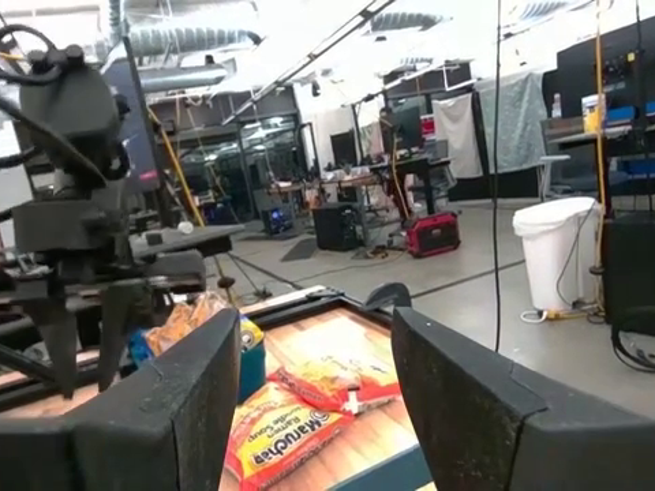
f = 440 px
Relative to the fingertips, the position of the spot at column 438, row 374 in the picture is lower.
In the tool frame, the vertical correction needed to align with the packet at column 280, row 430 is 25.5 centimetres down.
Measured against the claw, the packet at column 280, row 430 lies left.
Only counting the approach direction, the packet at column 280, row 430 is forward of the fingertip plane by 23.6 centimetres.
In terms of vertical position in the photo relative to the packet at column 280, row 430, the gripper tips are further up.
